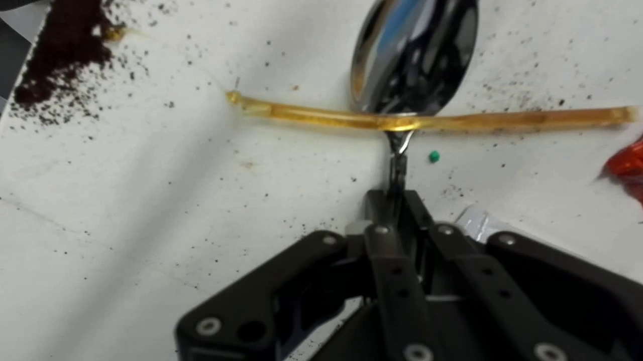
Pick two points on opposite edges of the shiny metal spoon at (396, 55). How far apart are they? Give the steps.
Physical size ≈ 4.2 cm
Edges: (354, 54), (471, 58)
Size in pixels = √((471 − 354)² + (58 − 54)²) = 117 px
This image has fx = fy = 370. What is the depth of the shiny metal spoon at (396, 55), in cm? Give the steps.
Distance from the camera = focal length × physical size ÷ size in pixels = 370 × 4.2 ÷ 117 = 13.3 cm
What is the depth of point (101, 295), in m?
0.193
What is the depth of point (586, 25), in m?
0.136
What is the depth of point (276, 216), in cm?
17.3
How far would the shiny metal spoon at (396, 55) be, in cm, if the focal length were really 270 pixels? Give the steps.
Distance from the camera = focal length × physical size ÷ size in pixels = 270 × 4.2 ÷ 117 = 9.7 cm
